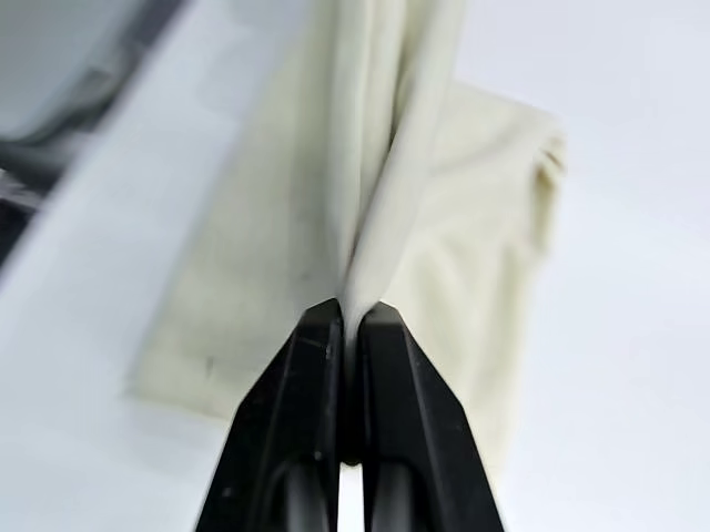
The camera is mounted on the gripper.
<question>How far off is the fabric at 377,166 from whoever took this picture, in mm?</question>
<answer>Around 100 mm.</answer>
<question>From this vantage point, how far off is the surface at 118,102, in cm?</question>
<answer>Estimated at 17 cm.</answer>
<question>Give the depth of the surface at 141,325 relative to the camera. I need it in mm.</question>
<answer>150 mm, roughly.</answer>
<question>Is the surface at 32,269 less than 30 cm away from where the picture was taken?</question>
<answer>yes</answer>
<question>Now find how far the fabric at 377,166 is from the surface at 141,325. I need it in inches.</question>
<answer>I'd say 5 in.</answer>
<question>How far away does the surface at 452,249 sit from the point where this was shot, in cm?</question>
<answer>I'd say 18 cm.</answer>
